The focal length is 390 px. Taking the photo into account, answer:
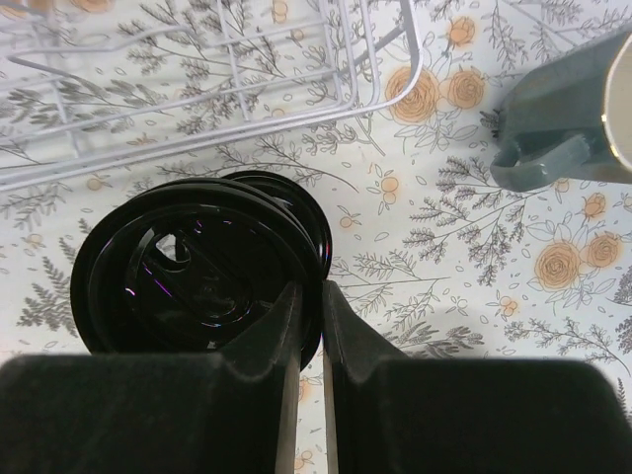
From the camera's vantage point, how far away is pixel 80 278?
0.132 meters

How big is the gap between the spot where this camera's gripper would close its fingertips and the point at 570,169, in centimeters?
14.8

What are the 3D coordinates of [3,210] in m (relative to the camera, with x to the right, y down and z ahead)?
(-0.212, -0.021, 0.259)

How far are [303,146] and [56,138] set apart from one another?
0.542 ft

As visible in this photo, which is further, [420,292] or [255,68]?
[420,292]

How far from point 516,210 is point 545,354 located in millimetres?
128

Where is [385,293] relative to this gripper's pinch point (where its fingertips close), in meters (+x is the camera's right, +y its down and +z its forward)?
(0.055, 0.021, 0.151)

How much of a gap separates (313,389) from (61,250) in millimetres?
211

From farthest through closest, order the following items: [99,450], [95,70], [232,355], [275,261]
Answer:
[95,70], [275,261], [232,355], [99,450]

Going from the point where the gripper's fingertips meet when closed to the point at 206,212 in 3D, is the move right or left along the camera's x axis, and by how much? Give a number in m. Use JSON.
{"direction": "left", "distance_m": 0.035}

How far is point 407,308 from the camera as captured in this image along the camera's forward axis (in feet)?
0.998

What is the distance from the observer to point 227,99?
0.263 meters

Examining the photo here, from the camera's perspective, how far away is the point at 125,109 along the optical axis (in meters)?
0.257

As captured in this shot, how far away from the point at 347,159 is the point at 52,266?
0.220 meters

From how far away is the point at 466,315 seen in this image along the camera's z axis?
31.1cm

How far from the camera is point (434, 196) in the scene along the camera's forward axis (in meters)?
0.291

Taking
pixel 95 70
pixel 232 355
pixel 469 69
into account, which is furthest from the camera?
pixel 469 69

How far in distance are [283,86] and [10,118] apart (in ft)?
0.591

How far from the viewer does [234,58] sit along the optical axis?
0.849 ft

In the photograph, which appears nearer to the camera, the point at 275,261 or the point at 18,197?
the point at 275,261

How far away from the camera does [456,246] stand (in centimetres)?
30.0

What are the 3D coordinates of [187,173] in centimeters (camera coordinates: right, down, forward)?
(-9.0, -4.7, 26.9)

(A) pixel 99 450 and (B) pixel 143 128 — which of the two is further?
(B) pixel 143 128

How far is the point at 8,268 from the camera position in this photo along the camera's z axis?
0.266 m

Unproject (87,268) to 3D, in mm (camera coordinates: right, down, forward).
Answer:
(-78, 9, 131)

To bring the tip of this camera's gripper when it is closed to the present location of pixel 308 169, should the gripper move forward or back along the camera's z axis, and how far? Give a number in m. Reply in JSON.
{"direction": "forward", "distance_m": 0.128}

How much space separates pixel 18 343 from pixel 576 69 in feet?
1.282
